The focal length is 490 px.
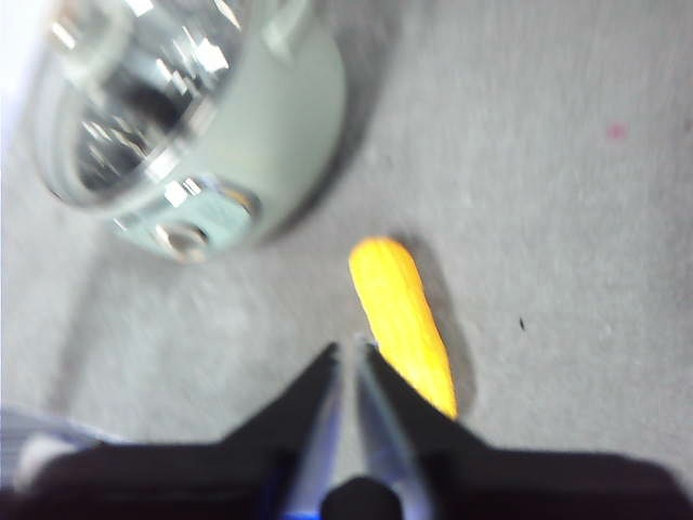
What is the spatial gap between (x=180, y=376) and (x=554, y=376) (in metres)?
0.33

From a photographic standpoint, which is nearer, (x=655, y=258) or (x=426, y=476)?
(x=426, y=476)

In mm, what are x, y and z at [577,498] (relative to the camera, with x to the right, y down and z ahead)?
(24, 26, 54)

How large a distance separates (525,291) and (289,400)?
0.25 m

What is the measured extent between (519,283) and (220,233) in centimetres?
22.2

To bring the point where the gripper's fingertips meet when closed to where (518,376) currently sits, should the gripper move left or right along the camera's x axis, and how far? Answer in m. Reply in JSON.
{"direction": "right", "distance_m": 0.099}

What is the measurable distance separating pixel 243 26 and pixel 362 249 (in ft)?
0.55

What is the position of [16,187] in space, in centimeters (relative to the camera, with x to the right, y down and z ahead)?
(-53.0, -11.1, 76.8)

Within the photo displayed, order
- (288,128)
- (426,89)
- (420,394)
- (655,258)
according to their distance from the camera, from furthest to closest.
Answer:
(426,89) → (288,128) → (655,258) → (420,394)

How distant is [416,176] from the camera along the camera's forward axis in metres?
0.38

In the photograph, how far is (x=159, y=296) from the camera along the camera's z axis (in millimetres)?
506

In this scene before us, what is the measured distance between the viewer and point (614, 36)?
1.056 ft

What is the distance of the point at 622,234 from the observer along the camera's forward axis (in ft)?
0.95

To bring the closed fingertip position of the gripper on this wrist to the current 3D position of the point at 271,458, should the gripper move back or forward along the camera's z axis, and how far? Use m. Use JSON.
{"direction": "back", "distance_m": 0.067}

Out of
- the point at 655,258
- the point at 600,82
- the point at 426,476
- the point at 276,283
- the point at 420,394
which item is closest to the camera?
the point at 426,476

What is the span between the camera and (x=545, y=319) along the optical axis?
0.30 m

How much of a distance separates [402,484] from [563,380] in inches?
9.36

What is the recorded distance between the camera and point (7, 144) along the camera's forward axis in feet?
2.77

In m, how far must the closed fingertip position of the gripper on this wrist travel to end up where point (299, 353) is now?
0.28

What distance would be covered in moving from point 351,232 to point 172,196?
0.451 ft

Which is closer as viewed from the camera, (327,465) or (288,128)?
(327,465)

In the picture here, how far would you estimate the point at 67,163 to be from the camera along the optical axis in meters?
0.39

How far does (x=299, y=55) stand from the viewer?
355 mm

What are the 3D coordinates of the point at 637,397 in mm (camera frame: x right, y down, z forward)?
(151, 74, 263)

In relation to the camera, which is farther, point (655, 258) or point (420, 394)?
point (655, 258)

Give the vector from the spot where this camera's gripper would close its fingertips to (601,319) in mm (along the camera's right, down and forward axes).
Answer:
(141, 5, 159)

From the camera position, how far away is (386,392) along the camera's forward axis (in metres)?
0.10
